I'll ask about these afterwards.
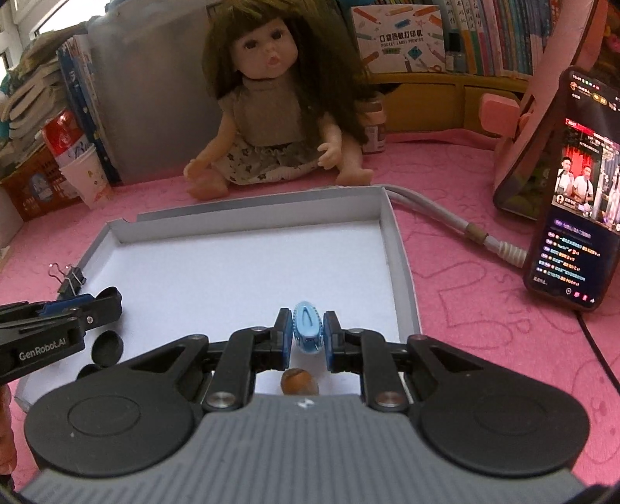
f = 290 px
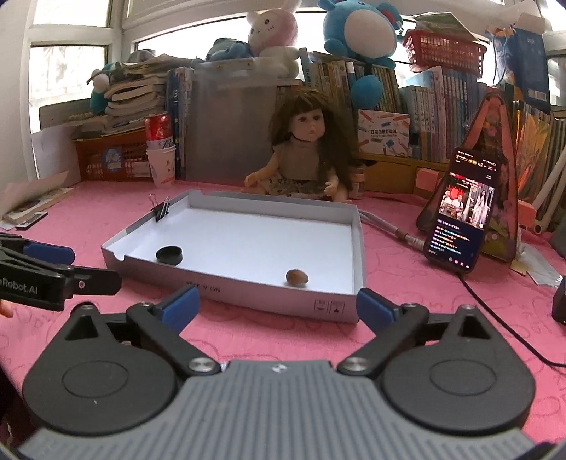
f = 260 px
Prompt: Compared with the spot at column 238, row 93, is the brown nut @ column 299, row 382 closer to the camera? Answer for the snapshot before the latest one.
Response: yes

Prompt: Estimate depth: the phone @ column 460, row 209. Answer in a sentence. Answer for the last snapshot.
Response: I'd say 0.298 m.

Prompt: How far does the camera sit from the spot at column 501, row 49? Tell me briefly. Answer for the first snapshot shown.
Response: Estimated at 0.274 m.

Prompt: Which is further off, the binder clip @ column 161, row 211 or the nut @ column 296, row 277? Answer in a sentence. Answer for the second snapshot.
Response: That would be the binder clip.

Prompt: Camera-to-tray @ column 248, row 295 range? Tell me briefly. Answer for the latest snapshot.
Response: Depth: 0.239 m.

